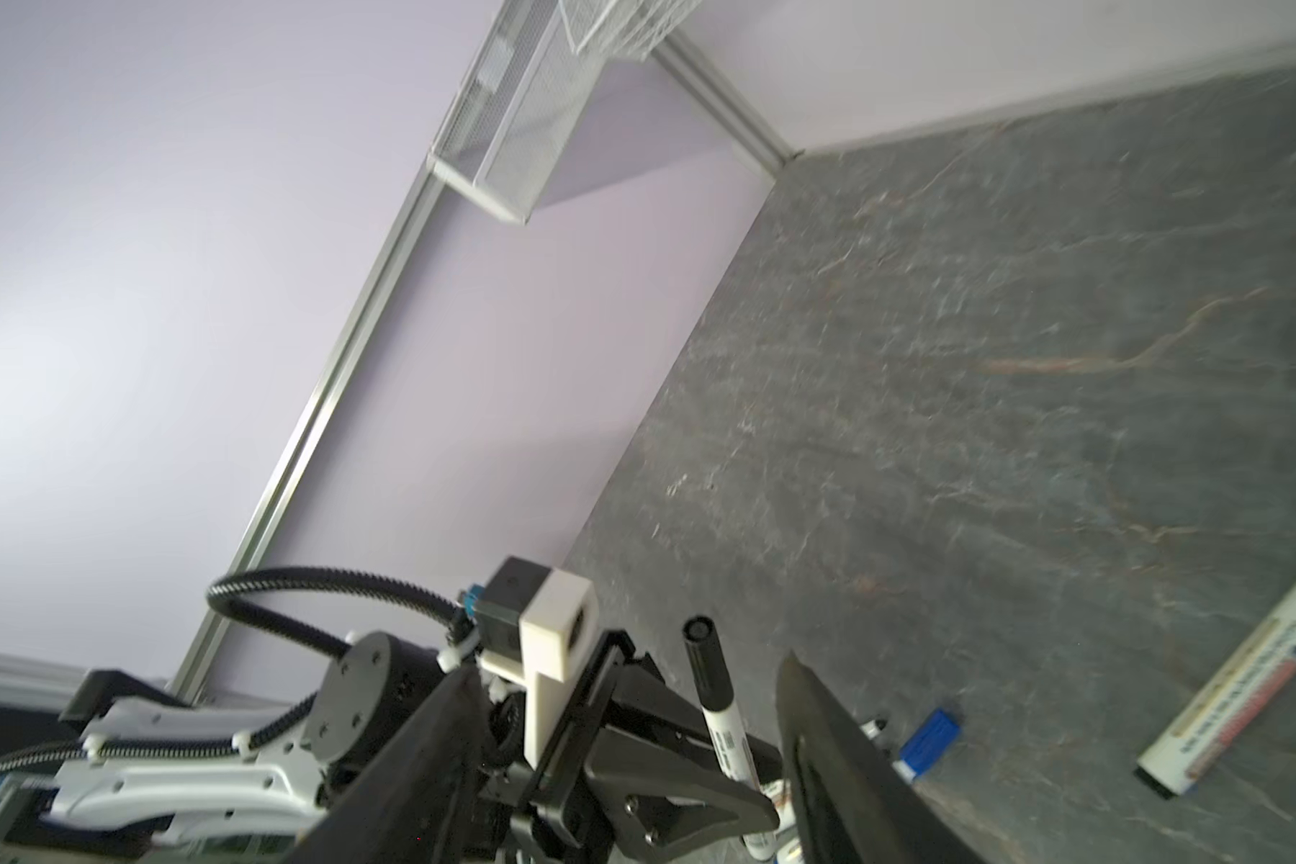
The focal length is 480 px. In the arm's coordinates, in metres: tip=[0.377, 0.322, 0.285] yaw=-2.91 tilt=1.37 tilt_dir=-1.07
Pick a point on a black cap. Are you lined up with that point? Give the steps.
Black cap: pixel (701, 634)
Going straight down, the gripper lands at: (1120, 810)
Offset right in the image ≈ -0.046 m
Offset up in the image ≈ 0.041 m
Image right, in the arm's axes = (cos(yaw), sin(yaw)) = (cos(-2.91), sin(-2.91)) = (-0.973, -0.230)
Image up, in the arm's axes = (-sin(yaw), cos(yaw)) = (0.230, -0.973)
Move = offset right · image right + offset up · image up = -0.046 · (-0.973, -0.230) + 0.041 · (0.230, -0.973) = (0.054, -0.029) m
Goal = tip + move = (0.377, 0.322) + (0.054, -0.029) = (0.431, 0.293) m
Distance to move = √(0.054² + (-0.029)²) = 0.061 m
Lined up (within 0.02 m)? 0.061 ≥ 0.02, so no
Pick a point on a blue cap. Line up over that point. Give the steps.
Blue cap: pixel (927, 745)
Going straight down, the gripper lands at: (1120, 810)
Offset right in the image ≈ -0.068 m
Offset up in the image ≈ 0.034 m
Image right, in the arm's axes = (cos(yaw), sin(yaw)) = (cos(-2.91), sin(-2.91)) = (-0.973, -0.230)
Image up, in the arm's axes = (-sin(yaw), cos(yaw)) = (0.230, -0.973)
Move = offset right · image right + offset up · image up = -0.068 · (-0.973, -0.230) + 0.034 · (0.230, -0.973) = (0.074, -0.017) m
Goal = tip + move = (0.377, 0.322) + (0.074, -0.017) = (0.451, 0.305) m
Distance to move = √(0.074² + (-0.017)²) = 0.076 m
Already lined up (within 0.02 m)? 0.076 ≥ 0.02, so no
